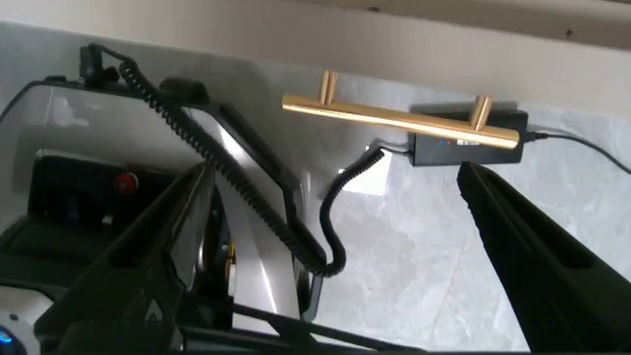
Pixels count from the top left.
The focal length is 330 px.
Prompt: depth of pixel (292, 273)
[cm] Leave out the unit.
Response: 55.4

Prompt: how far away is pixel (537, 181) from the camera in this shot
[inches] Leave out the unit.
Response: 29.2

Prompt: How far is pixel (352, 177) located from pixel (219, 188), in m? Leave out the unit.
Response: 0.367

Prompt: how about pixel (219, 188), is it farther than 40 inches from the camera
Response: no

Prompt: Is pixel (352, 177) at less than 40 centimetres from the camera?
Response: no

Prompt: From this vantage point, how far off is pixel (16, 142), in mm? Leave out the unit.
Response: 475

